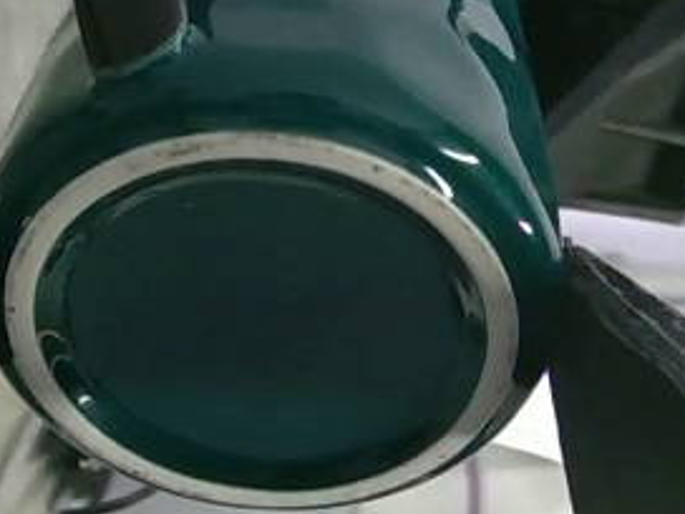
**Does the surface at x=157, y=404 sit beyond the 0.06 m mark from the camera? (yes/no)**
Yes.

**Distance of the surface at x=356, y=361 from the lens in meters?**
0.131 m.

**Find the distance between the surface at x=245, y=374 and the camera. I need it in meters.**
0.133 m.

**Along the viewing direction, how far away is the surface at x=227, y=429 in meters?**
0.139 m.

**Determine the distance from the surface at x=157, y=404 to the surface at x=227, y=429. I need it in meters.**
0.010 m.

**Distance of the surface at x=348, y=394 from the lens in meters?**
0.135 m.

**Camera distance of the surface at x=245, y=424 in meters?**
0.139 m.

**Distance of the surface at x=434, y=376 from the lens in meters?**
0.133 m.

